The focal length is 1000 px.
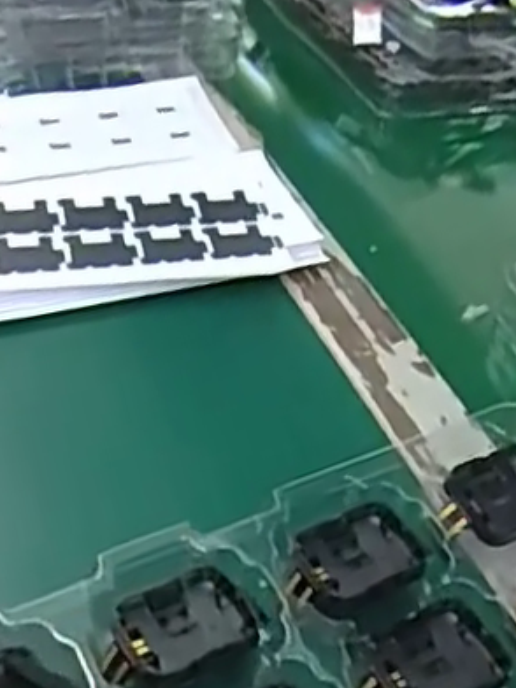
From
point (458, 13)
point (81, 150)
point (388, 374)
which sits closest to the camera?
point (388, 374)

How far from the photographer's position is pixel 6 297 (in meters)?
0.439

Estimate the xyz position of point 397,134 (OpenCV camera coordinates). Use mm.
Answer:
(94, -141, 670)

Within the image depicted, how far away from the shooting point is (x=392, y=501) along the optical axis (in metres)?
0.353

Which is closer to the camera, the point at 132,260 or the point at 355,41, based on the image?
the point at 132,260

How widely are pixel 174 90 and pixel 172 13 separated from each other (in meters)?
0.056

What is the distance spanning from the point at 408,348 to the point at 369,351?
0.018 metres

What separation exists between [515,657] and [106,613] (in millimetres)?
130

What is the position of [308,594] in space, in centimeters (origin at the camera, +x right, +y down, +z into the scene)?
(1.7, 8.2, 32.7)

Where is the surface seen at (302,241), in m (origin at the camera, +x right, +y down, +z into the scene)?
(0.023, -0.052, 0.504)

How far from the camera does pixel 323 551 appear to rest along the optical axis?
0.342 m

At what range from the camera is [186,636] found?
31.5 cm

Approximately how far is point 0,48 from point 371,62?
25.0 cm

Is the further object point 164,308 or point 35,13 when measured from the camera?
point 35,13

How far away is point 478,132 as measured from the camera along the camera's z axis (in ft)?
2.252

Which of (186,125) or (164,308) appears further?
(186,125)

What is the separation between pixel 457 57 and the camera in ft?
2.099

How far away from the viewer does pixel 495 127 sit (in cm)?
69.0

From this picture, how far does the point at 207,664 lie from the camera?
0.985 ft

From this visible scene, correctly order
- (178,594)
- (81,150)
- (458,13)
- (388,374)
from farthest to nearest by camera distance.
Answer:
(458,13), (81,150), (388,374), (178,594)

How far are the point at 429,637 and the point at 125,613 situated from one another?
97 mm

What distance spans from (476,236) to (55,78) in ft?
1.167

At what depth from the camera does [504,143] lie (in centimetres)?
70.4
